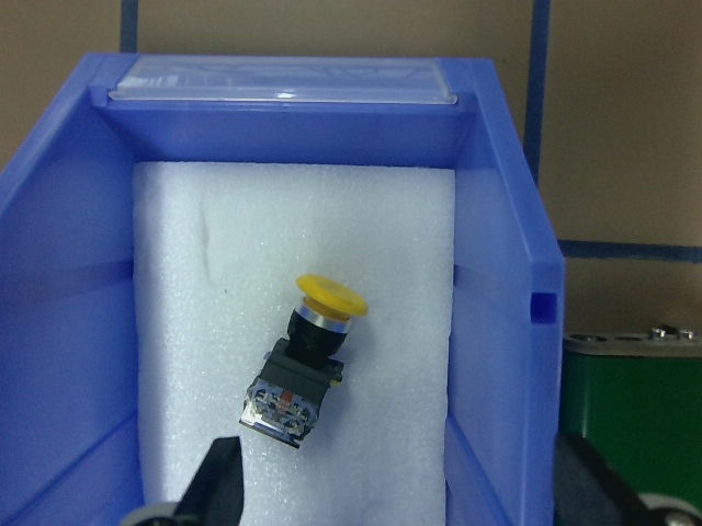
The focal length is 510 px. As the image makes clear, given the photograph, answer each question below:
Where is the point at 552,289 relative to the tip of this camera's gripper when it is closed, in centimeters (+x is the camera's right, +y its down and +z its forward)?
(5.1, -4.9, 0.4)

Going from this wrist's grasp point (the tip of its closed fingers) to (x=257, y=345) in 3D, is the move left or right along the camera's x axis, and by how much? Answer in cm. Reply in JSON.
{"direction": "left", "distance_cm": 6.4}

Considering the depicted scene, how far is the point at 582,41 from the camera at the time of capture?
29.2cm

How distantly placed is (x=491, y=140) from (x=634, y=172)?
14.3 centimetres

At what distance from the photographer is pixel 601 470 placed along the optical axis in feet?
0.400

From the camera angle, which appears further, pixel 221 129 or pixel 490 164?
pixel 221 129

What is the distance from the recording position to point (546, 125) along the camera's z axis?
29.5 cm

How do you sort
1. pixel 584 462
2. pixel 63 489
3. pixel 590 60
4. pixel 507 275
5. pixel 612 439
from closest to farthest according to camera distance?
pixel 584 462, pixel 507 275, pixel 63 489, pixel 612 439, pixel 590 60

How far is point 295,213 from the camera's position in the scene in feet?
0.885

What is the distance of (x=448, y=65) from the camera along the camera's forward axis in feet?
0.797

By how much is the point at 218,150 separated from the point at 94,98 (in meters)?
0.059

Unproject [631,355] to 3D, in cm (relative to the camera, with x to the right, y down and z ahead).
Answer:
(12.7, 4.2, 23.4)

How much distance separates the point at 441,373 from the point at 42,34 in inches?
11.65

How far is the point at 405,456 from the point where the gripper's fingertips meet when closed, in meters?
0.125

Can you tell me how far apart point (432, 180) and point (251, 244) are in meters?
0.102

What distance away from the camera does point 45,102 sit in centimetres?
29.3

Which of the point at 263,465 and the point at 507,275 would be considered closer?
the point at 507,275

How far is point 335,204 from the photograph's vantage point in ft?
0.885

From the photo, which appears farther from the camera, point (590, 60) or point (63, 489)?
point (590, 60)

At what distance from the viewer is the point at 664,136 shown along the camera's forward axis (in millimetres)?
296

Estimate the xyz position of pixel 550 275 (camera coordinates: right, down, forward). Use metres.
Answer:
(0.063, 0.003, 0.164)

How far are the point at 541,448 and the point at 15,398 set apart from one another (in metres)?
0.185

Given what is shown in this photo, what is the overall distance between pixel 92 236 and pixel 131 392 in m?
0.088

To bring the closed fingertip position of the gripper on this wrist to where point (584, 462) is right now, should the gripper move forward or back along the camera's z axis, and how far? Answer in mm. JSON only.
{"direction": "back", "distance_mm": 34}

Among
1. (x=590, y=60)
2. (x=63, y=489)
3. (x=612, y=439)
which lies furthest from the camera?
(x=590, y=60)

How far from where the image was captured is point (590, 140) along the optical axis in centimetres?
29.6

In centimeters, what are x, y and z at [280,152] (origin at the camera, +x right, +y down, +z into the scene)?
(-3.8, -5.8, 26.1)
